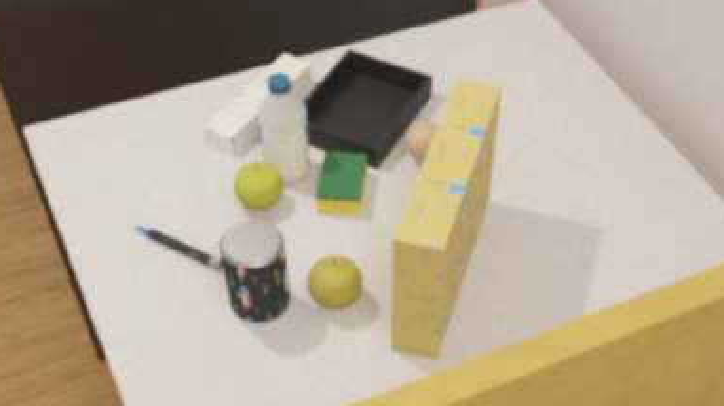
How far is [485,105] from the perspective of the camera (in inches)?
48.84

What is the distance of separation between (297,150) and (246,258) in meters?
0.25

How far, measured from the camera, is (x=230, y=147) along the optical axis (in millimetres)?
1458

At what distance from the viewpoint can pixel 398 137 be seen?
1482mm

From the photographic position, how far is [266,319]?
4.101 feet

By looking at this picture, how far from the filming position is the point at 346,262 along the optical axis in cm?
124.5

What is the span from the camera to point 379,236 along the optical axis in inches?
53.50

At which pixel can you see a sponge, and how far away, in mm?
(342,184), 1380 mm

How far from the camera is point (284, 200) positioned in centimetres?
140.9

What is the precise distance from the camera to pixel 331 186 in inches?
54.26

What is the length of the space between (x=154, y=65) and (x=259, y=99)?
1.190 ft

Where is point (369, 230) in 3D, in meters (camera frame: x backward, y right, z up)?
(-1.367, 0.011, -0.037)

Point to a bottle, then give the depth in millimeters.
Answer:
(284,131), 1357 millimeters

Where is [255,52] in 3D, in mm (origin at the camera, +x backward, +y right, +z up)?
(-1858, -182, 261)

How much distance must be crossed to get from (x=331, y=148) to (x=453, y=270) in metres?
0.35

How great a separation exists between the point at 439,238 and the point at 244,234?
252 mm

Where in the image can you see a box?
[443,221]
